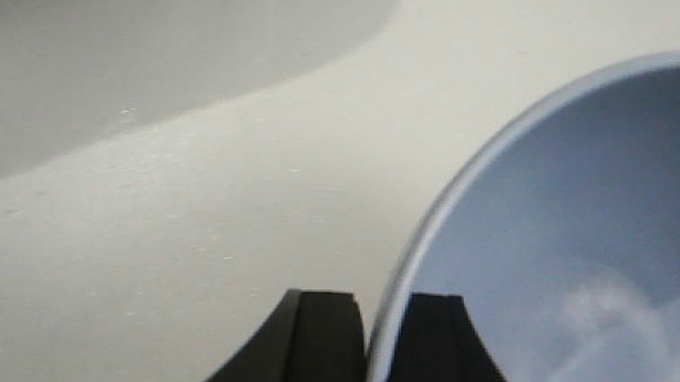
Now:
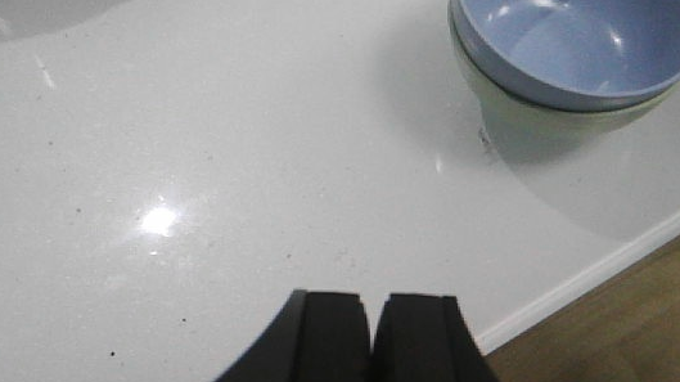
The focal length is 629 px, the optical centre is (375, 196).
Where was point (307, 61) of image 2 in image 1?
hidden
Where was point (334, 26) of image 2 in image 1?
[360, 248]
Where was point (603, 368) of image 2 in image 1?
out of view
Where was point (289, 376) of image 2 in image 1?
on the gripper
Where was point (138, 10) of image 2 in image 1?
[70, 172]
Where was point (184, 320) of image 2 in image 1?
out of view
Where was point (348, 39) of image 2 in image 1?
[378, 275]
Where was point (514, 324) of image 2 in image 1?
out of view
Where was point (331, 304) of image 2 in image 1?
on the gripper
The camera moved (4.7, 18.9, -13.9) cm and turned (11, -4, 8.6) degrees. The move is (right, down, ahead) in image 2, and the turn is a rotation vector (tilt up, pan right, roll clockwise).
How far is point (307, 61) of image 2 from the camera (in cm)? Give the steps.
In image 1: hidden, so can't triangulate
Estimated depth ~ 40.4 cm
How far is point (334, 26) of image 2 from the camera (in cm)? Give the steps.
In image 1: (360, 248)
Lens distortion: small
Corrected for the turn = (360, 248) rotated by (-11, 4, -8.6) degrees = (422, 371)
Shift in y = 371 - 26 = 345 px
Pixels from centre = 371 - 196 = 175 px
Depth = (focal length * move down - pixels from centre * move ahead) / shift = (629 * 18.9 - 175 * (-13.9)) / 345 = (11888.1 - (-2432.5)) / 345 = 14320.6 / 345 = 41.5 cm
